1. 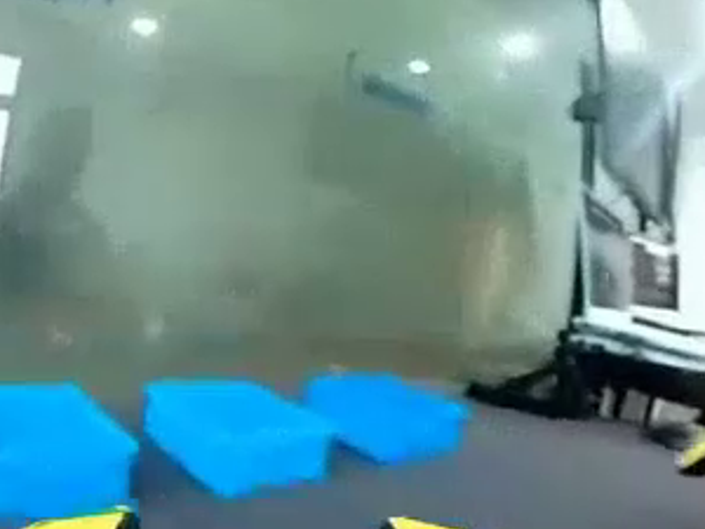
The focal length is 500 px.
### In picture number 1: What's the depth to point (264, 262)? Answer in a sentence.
I'd estimate 71.4 cm.

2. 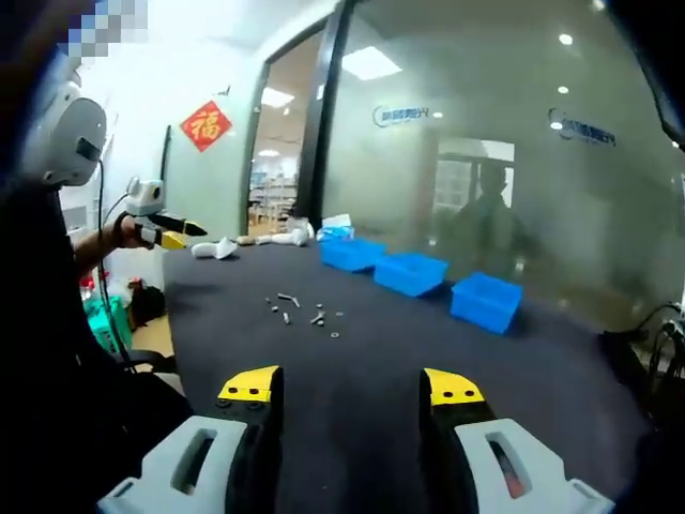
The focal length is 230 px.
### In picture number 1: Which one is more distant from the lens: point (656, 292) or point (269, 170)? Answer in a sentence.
Point (656, 292) is deeper.

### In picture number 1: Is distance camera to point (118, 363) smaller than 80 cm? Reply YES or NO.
YES

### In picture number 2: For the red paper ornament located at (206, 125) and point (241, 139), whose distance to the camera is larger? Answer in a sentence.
The more distant is point (241, 139).

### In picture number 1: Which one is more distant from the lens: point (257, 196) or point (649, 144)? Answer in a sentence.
My answer is point (649, 144).

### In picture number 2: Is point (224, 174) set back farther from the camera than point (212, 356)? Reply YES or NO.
YES

